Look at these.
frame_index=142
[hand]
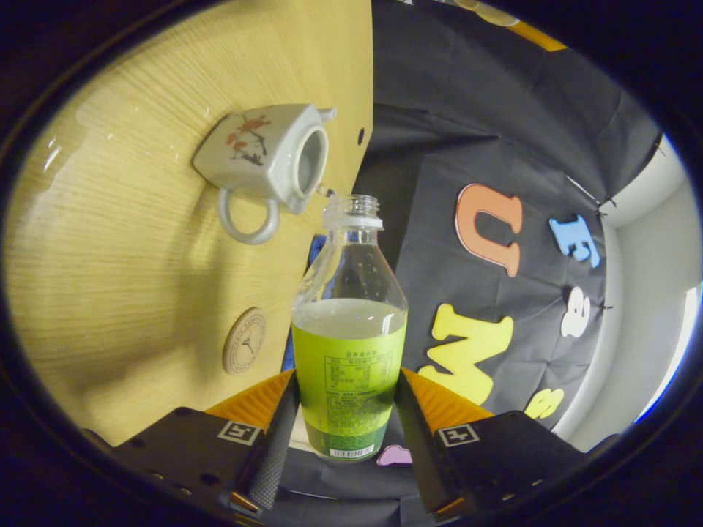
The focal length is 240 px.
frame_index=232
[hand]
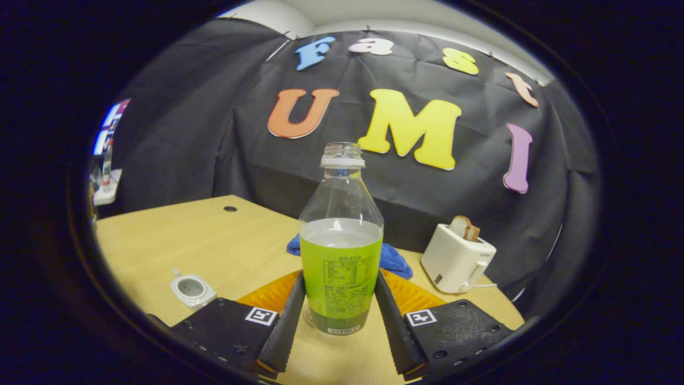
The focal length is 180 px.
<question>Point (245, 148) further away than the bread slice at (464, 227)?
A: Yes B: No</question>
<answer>A</answer>
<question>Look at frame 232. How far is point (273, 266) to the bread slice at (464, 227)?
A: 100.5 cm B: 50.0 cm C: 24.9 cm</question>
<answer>B</answer>
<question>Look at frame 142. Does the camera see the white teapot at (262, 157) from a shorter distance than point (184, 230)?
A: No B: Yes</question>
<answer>B</answer>
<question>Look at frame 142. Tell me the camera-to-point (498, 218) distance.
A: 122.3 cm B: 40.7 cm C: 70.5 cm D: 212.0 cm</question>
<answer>C</answer>
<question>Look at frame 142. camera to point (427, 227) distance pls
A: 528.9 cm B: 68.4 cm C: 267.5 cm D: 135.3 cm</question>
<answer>B</answer>
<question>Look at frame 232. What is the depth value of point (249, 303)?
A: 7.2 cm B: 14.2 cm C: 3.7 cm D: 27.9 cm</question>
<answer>A</answer>
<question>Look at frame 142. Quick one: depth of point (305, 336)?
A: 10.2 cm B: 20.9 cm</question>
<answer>A</answer>
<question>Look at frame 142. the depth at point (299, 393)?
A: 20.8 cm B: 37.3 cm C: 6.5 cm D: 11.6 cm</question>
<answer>D</answer>
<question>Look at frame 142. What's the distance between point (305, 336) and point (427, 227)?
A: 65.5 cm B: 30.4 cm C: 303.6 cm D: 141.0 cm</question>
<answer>A</answer>
